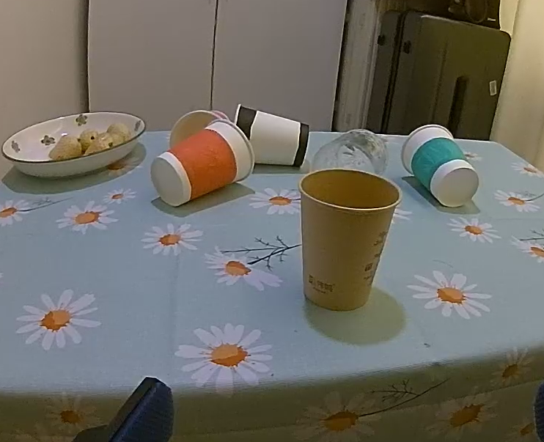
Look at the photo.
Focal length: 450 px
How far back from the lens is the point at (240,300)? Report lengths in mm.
334 millimeters
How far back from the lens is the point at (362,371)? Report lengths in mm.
273 millimeters
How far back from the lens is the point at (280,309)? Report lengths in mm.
327 millimeters
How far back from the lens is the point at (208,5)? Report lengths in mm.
1608 millimeters
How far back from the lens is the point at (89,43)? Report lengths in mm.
1607 millimeters
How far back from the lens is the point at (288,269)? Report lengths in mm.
374 millimeters
